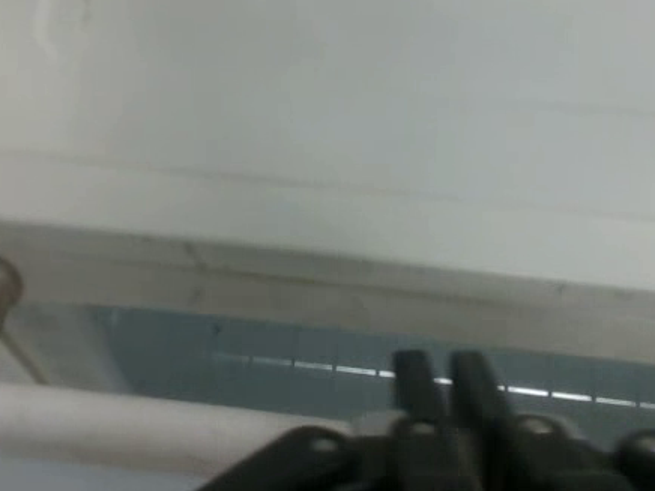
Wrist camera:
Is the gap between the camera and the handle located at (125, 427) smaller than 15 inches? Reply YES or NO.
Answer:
YES.
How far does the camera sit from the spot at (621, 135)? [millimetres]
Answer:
The spot at (621, 135) sits about 255 millimetres away.
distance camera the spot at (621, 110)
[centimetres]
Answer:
Estimated at 25.9 centimetres.
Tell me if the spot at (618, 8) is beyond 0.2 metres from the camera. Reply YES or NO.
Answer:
YES.
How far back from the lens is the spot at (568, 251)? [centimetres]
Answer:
Maybe 24.2 centimetres.
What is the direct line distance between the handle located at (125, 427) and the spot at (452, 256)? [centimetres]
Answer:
It comes to 9.6 centimetres.
